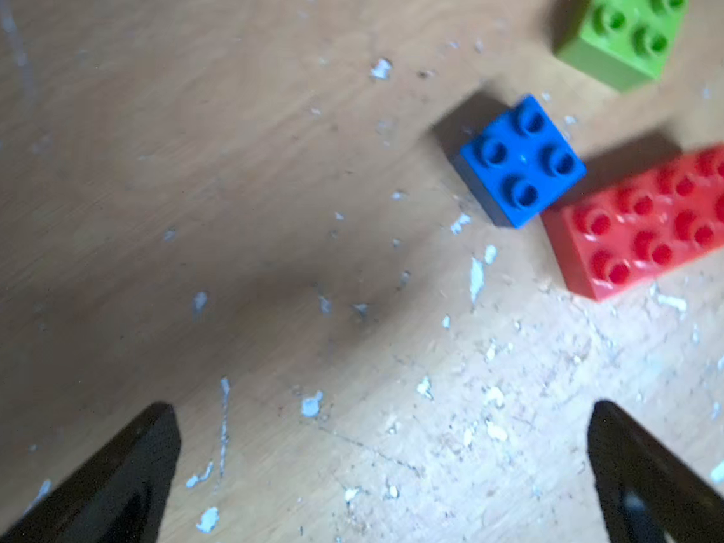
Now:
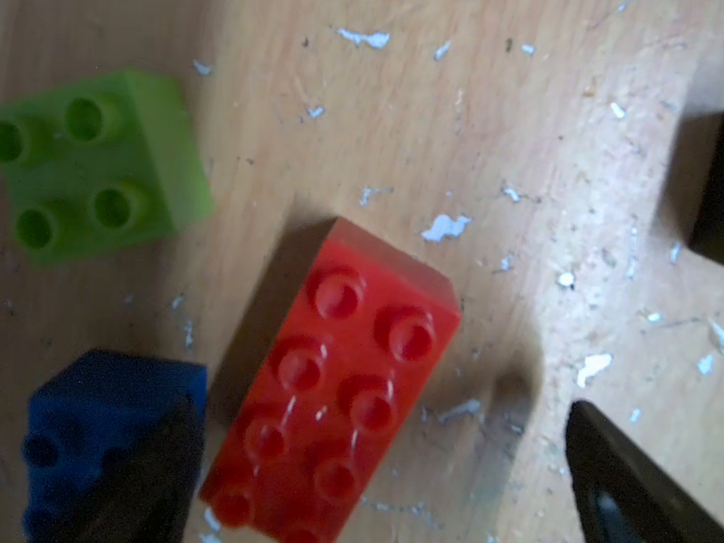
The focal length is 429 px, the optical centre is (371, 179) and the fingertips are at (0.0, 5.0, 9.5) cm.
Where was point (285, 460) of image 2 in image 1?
[651, 224]
